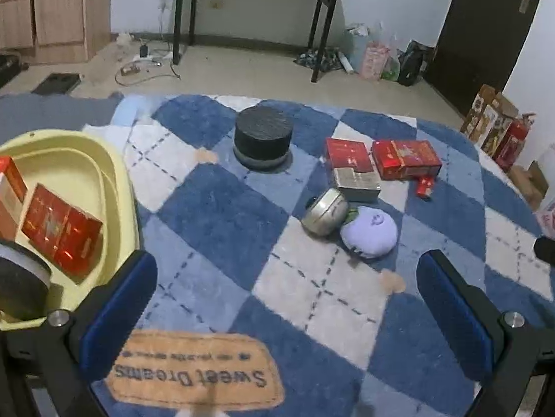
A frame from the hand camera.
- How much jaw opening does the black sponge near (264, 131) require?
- 6.4cm.
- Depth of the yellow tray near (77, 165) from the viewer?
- 30.4cm.
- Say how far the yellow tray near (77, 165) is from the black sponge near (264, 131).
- 22.6cm.
